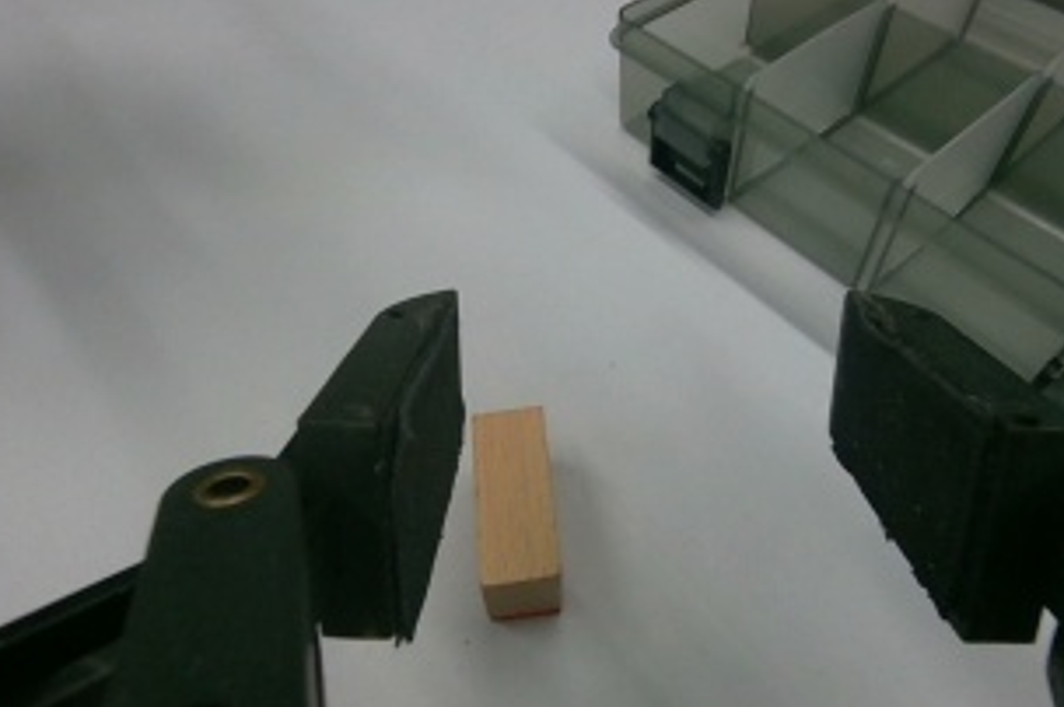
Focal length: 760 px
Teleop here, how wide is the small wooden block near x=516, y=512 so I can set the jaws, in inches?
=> Somewhere near 0.6 in.
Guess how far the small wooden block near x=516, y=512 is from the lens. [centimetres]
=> 14.2 cm, roughly.
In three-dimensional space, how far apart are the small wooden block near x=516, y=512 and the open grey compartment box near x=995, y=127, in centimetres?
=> Straight line: 15.3 cm.
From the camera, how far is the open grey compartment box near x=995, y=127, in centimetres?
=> About 19.3 cm.
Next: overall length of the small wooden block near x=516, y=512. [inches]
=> close to 1.6 in
